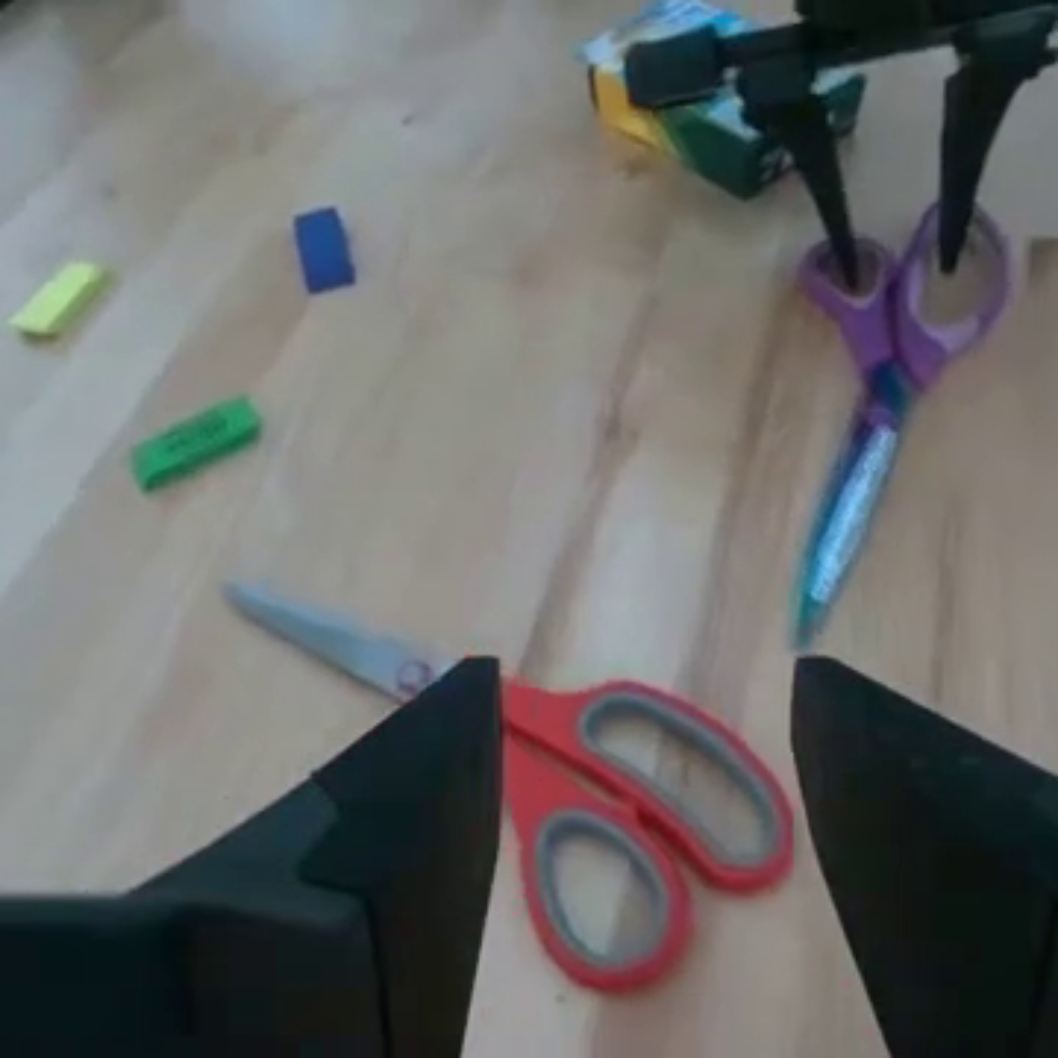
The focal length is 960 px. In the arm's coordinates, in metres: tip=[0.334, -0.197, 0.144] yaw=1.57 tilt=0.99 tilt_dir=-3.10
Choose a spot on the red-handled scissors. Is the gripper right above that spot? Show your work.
Red-handled scissors: pixel (601, 794)
Going straight down, the gripper lands at: (651, 980)
Error right in the image ≈ -0.011 m
Error up in the image ≈ 0.048 m
Image right, in the arm's axes = (cos(yaw), sin(yaw)) = (cos(1.57), sin(1.57)) = (0.001, 1.000)
Image up, in the arm's axes = (-sin(yaw), cos(yaw)) = (-1.000, 0.001)
Move = error right · image right + error up · image up = -0.011 · (0.001, 1.000) + 0.048 · (-1.000, 0.001) = (-0.048, -0.011) m
New position = tip + move = (0.334, -0.197) + (-0.048, -0.011) = (0.286, -0.208) m
Length of the move = √((-0.048)² + (-0.011)²) = 0.049 m
Lined up (within 0.02 m)? 0.049 ≥ 0.02, so no
